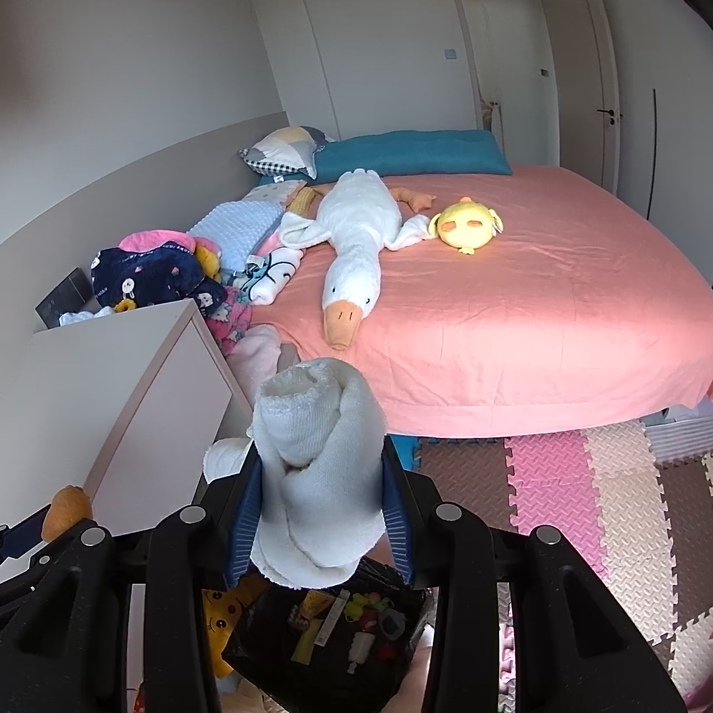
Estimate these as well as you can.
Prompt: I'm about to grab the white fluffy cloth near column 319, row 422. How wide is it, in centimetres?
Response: 3.6 cm

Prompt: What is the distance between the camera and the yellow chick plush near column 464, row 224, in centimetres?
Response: 86.7 cm

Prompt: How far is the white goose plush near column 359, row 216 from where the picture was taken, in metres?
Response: 0.923 m

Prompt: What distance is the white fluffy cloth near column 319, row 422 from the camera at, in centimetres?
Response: 9.7 cm

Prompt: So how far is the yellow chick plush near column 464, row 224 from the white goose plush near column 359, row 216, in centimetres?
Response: 30.9 cm

